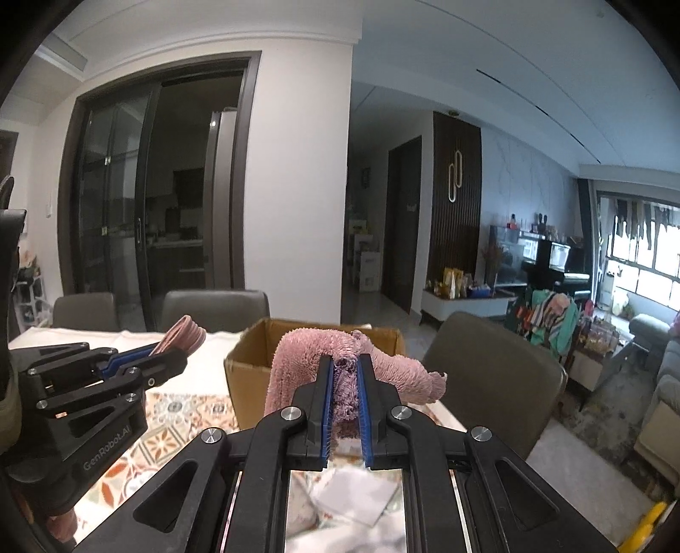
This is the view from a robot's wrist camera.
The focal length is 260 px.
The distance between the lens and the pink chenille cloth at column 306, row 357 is 13 cm.
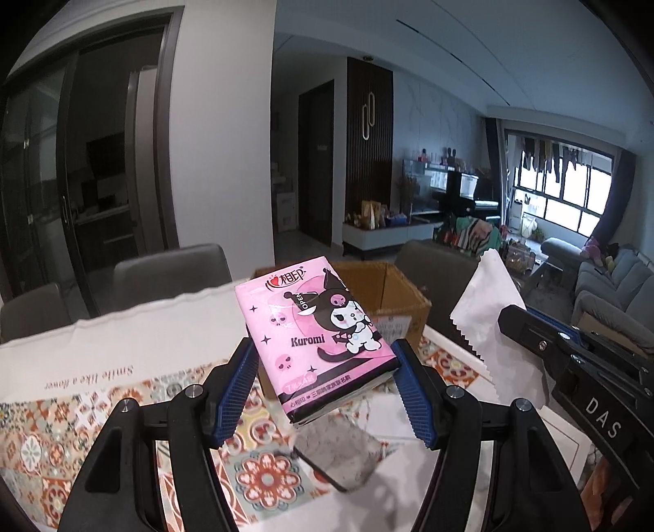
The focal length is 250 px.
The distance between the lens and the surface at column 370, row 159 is 251 cm.
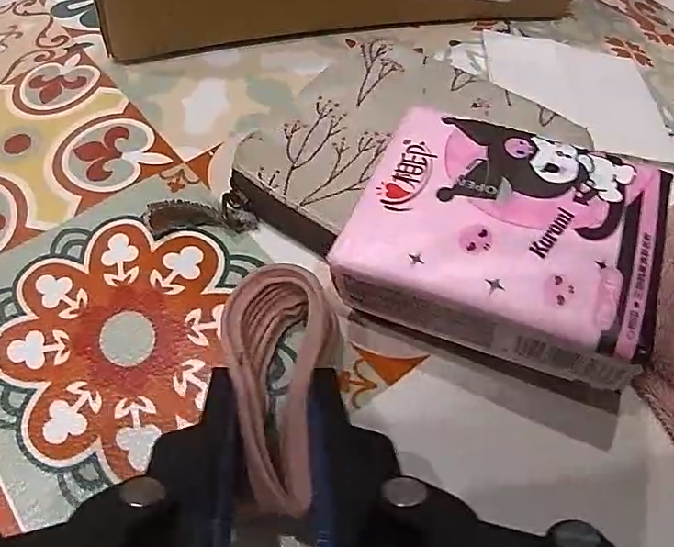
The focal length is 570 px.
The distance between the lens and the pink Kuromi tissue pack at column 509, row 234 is 11 cm.
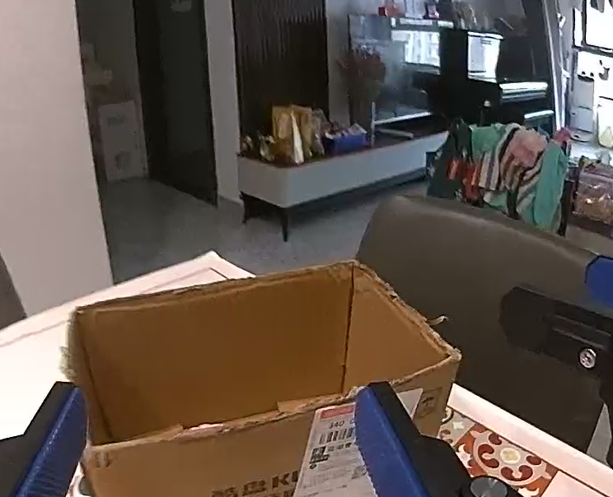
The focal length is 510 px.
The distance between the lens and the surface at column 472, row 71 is 361 cm.
